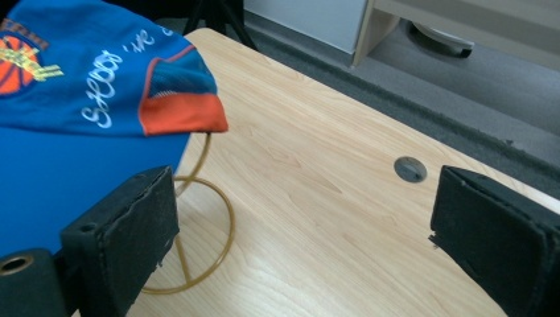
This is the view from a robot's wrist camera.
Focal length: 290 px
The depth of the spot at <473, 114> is 1.43 metres.
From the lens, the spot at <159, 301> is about 0.32 metres away.
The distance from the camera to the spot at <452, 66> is 1.66 metres.
